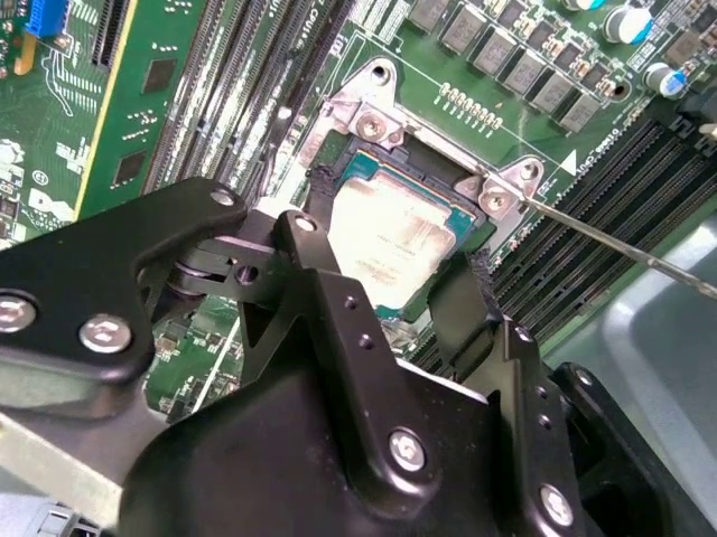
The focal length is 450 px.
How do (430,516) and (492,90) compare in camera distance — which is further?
(492,90)

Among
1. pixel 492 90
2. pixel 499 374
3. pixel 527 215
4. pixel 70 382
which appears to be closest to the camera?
pixel 70 382

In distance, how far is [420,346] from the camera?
0.184 meters

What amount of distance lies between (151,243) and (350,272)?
0.084 meters

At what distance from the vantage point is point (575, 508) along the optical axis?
70 mm

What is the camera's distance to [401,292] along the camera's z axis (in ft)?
0.530

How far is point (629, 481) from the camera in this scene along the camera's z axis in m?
0.092

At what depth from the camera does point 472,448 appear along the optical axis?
3.07 inches

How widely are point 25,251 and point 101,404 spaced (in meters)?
0.027

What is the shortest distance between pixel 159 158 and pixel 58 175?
0.134 ft

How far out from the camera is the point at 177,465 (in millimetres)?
53

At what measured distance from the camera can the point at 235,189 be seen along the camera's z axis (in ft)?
0.485

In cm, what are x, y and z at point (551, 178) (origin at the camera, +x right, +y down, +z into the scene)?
(6.3, -2.8, 14.3)

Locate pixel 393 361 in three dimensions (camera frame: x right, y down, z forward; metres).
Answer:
(0.006, 0.017, 0.077)

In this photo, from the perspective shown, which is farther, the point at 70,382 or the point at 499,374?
the point at 499,374

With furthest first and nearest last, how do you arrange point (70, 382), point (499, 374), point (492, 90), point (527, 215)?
1. point (527, 215)
2. point (492, 90)
3. point (499, 374)
4. point (70, 382)

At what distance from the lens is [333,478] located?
61 millimetres

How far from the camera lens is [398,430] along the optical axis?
0.211 feet

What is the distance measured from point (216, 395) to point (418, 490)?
172 millimetres

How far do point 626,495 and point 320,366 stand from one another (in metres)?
0.071

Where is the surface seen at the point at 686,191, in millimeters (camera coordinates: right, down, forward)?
(106, -24, 141)

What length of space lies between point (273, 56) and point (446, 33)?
4.8cm

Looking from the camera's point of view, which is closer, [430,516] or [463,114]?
[430,516]
